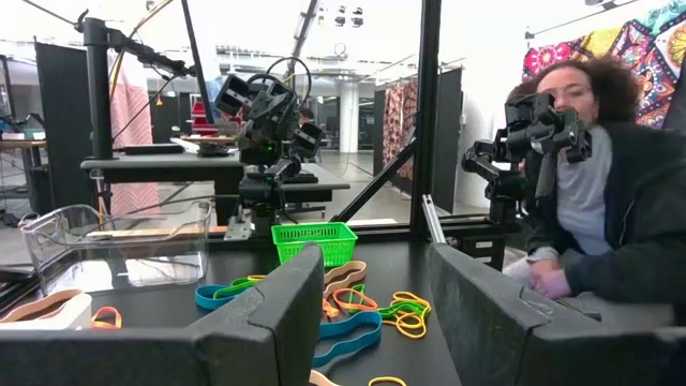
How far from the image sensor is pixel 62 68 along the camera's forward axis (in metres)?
1.804

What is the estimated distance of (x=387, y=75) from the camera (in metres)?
4.212

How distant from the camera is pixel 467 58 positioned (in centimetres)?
339.9

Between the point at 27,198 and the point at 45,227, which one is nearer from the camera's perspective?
the point at 45,227

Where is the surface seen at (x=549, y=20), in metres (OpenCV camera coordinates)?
(1.612, -1.391, 2.723)

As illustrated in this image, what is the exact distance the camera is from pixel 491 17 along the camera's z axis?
3141 mm

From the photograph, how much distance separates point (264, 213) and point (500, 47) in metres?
3.142

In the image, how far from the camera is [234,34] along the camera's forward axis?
3.655 meters

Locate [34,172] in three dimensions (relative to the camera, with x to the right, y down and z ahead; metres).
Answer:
(-2.986, -0.232, 3.294)

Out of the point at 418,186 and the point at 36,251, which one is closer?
the point at 36,251

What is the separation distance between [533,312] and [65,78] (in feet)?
7.891

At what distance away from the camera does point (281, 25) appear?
369.7 centimetres

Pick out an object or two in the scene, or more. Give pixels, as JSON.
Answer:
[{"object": "person", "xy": [611, 193]}]

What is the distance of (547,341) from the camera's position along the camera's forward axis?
5.2cm

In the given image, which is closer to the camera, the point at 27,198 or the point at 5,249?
the point at 5,249

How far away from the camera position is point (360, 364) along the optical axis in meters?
0.372

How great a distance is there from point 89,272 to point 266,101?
38.7cm

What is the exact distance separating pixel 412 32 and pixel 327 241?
4109 millimetres
